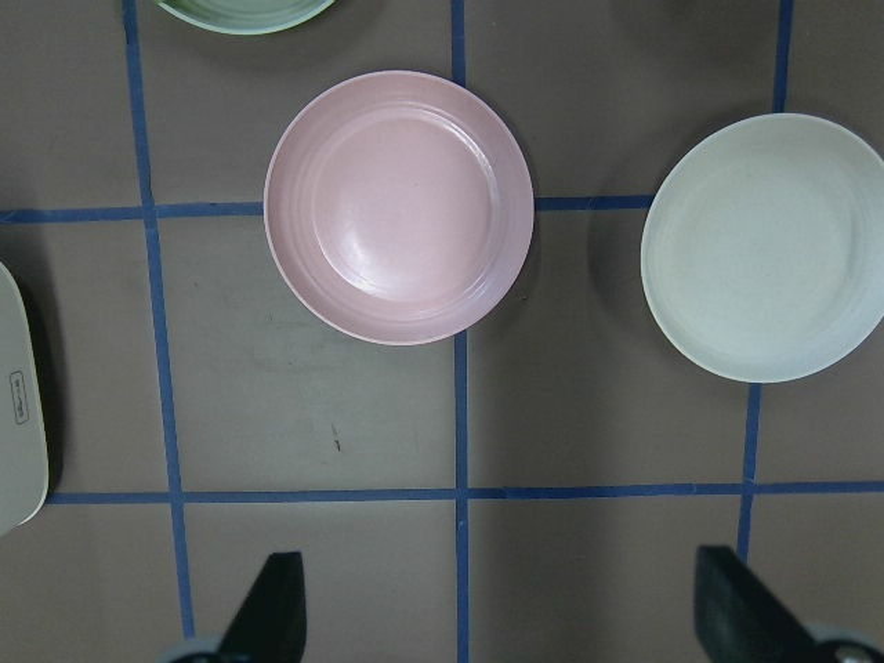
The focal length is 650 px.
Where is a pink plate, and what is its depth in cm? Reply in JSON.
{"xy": [397, 207], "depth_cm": 50.1}
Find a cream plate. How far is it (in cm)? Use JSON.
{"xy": [767, 247], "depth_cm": 49.9}
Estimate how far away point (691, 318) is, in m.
0.508
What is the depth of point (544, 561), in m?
0.567
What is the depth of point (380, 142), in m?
0.490
